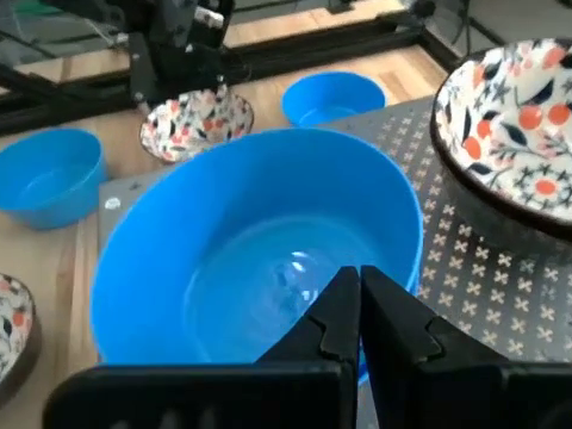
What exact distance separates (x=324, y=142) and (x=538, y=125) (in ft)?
0.41

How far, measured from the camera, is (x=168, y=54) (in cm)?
51.2

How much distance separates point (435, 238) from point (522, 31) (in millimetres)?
2630

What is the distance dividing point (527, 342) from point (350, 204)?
0.10 metres

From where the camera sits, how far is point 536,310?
0.551 ft

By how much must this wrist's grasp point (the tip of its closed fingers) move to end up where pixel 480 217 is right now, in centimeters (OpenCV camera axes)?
(5.9, -1.8, 4.4)

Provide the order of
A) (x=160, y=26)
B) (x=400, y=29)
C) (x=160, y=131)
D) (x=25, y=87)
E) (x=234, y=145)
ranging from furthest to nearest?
(x=400, y=29), (x=25, y=87), (x=160, y=131), (x=160, y=26), (x=234, y=145)

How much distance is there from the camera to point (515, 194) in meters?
0.18

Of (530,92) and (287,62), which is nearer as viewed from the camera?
(530,92)

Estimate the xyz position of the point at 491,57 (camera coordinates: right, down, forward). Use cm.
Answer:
(10.4, -7.9, 18.6)

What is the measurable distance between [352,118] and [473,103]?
3.80 inches

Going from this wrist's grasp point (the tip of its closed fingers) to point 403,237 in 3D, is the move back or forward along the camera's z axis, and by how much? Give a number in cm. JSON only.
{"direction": "forward", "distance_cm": 3.4}

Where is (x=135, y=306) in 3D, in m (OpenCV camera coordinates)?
(-0.056, 0.035, 0.150)

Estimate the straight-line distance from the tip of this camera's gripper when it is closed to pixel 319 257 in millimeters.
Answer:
68

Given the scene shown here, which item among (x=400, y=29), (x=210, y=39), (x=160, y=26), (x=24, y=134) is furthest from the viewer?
(x=400, y=29)

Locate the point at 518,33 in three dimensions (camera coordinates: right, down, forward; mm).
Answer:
(1380, -1071, 2161)

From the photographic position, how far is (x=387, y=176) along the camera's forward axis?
14.6 cm

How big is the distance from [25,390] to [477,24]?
8.873ft

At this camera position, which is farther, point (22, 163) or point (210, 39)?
point (22, 163)

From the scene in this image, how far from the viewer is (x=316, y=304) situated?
0.08 meters

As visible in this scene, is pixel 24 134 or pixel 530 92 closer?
pixel 530 92

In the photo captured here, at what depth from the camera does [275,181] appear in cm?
18.4

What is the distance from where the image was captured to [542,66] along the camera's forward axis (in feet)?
0.61

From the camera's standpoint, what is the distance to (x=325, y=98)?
1.595 ft

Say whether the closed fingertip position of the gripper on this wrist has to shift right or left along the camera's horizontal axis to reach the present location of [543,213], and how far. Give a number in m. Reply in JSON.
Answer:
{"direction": "right", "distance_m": 0.069}

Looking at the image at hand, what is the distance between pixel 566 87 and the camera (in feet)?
0.61

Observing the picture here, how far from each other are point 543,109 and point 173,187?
0.633 feet
